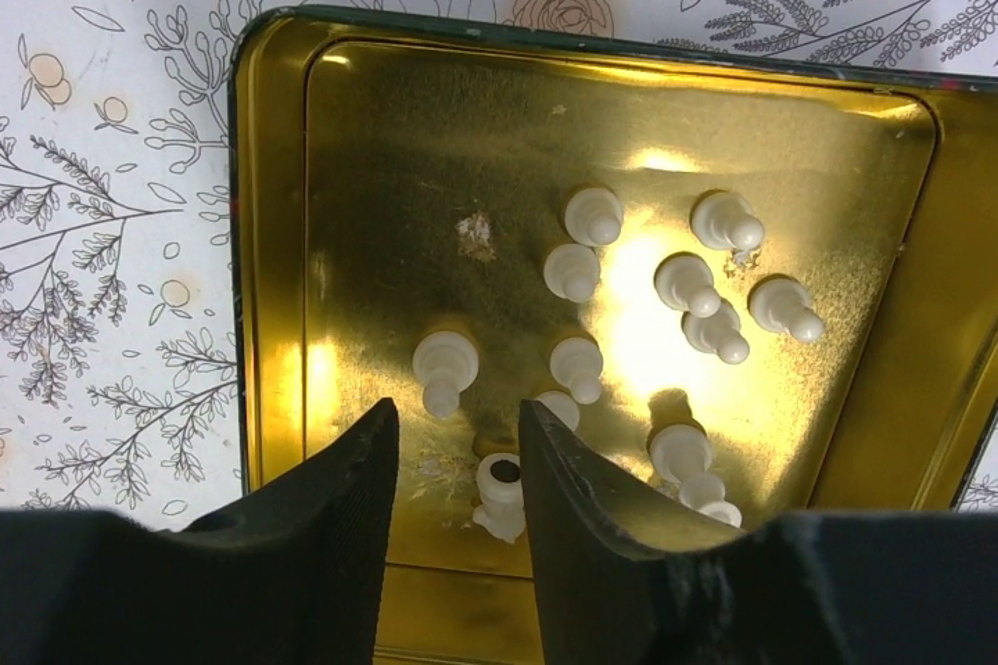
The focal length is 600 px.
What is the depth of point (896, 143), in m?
0.157
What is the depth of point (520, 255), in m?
0.173
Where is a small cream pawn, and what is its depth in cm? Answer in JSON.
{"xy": [447, 353], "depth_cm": 18.1}
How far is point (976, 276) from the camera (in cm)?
14.0
